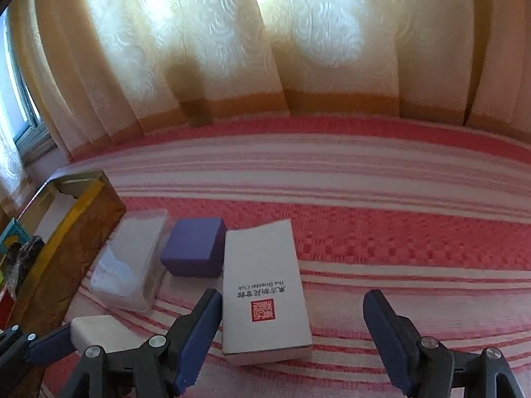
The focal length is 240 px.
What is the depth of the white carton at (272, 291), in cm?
11.7
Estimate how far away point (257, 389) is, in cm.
10.3
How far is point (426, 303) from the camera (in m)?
0.12
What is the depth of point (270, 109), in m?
0.30
